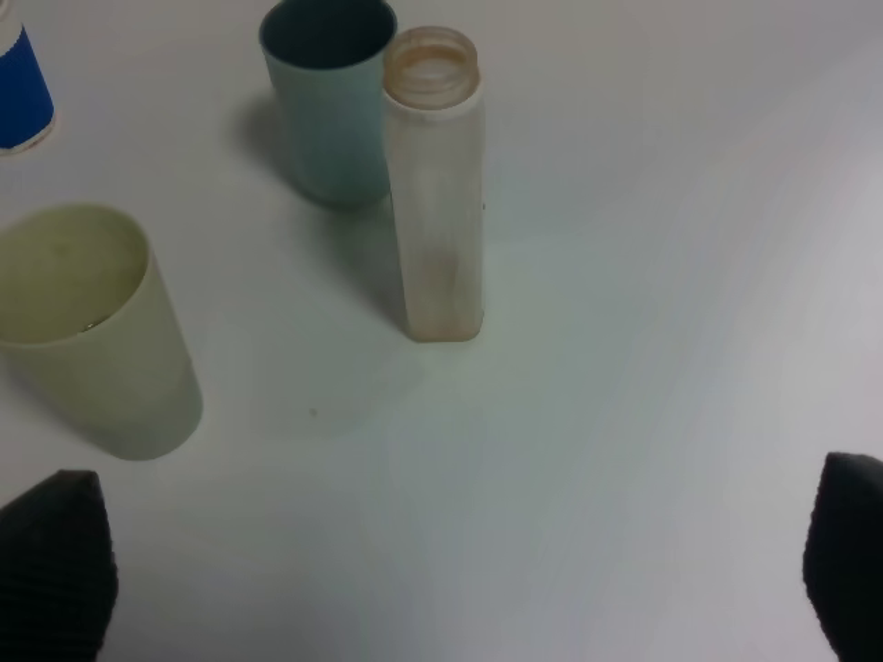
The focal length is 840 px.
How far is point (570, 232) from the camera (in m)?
0.46
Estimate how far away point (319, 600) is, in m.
0.33
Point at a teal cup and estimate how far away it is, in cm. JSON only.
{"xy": [323, 47], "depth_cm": 45.4}
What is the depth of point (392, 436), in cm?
37.7
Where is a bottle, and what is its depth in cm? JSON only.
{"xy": [433, 127], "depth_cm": 31.0}
